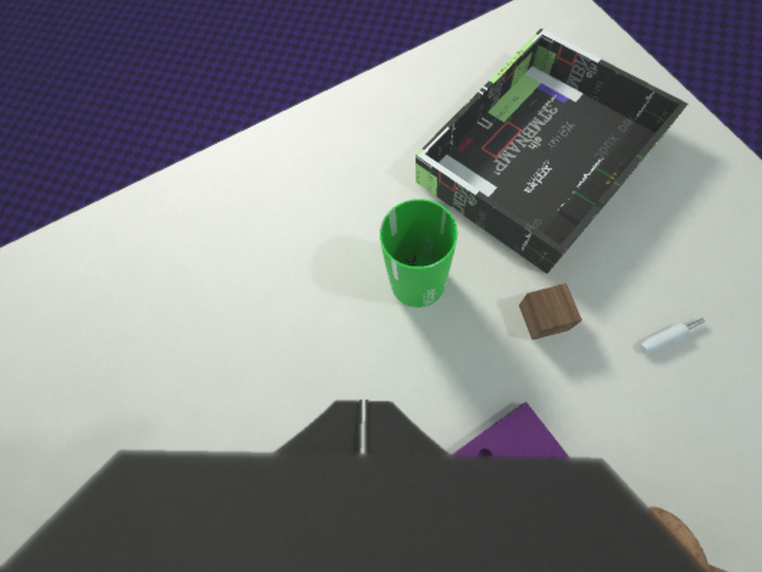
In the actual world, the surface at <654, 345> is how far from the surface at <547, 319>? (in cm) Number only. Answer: 8.7
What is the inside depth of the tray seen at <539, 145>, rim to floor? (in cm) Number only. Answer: 3.6
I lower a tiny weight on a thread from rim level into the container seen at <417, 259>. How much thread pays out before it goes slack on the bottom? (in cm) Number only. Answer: 8.8
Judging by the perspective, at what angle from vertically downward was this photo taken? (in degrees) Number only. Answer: 21
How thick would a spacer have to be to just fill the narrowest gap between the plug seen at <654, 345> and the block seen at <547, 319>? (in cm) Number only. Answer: 5.2
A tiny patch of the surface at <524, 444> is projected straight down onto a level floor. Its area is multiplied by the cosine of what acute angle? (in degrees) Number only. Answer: 0
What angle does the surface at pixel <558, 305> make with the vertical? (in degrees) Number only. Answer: 90
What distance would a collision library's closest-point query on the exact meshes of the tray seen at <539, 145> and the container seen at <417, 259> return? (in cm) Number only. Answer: 5.0
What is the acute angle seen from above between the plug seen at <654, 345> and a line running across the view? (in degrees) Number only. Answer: 25
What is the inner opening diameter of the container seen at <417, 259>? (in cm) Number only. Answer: 5.0
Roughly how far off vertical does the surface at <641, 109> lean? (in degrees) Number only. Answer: 0
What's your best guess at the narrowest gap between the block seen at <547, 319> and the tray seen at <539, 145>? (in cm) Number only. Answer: 2.0
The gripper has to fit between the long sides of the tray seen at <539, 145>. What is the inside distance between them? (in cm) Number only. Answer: 13.6
